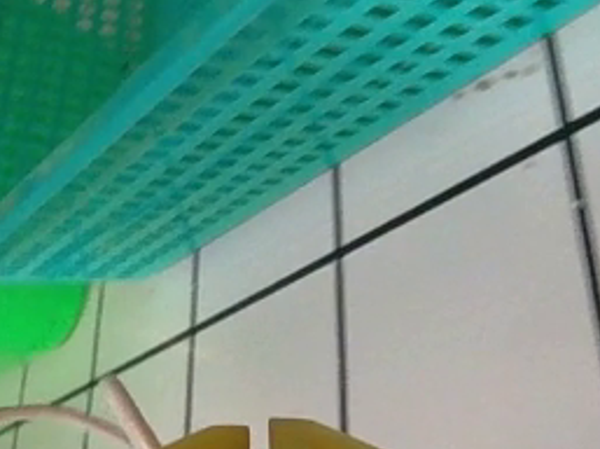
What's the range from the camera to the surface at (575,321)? 23.9 cm
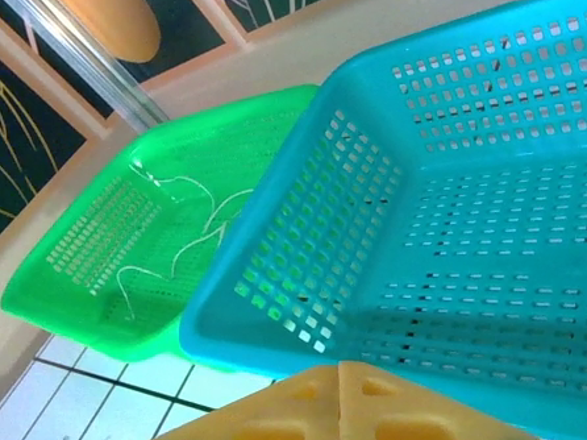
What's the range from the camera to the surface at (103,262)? 63.6 cm
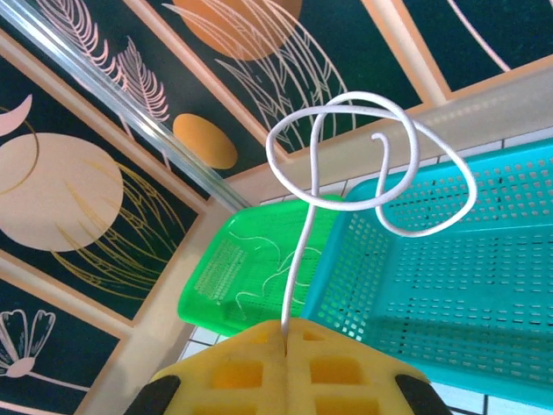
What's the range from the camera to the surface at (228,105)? 71.7 cm
